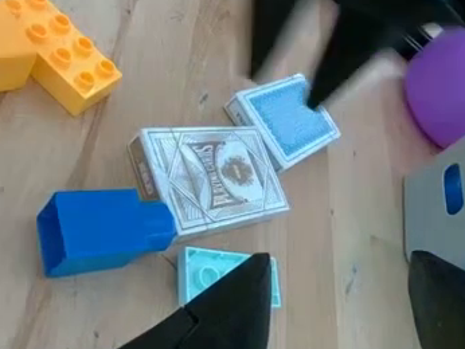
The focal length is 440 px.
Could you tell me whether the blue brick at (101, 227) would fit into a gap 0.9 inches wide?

no

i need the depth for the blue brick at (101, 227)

roughly 7.6 inches

